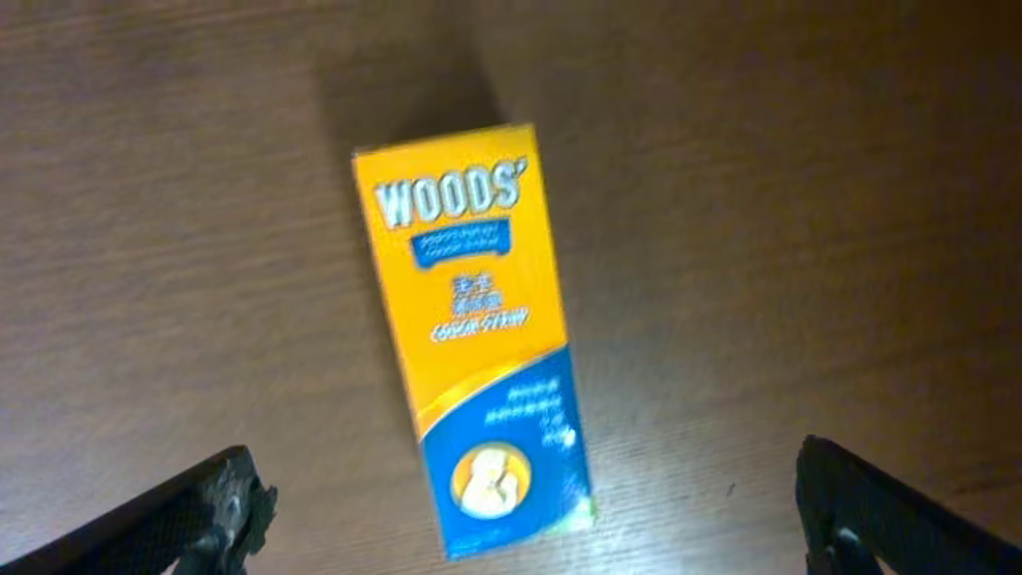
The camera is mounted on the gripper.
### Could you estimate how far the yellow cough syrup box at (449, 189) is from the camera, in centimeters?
about 16.0 centimeters

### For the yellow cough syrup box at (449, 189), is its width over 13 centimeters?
no

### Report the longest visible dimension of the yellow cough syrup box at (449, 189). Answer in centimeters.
about 13.9 centimeters

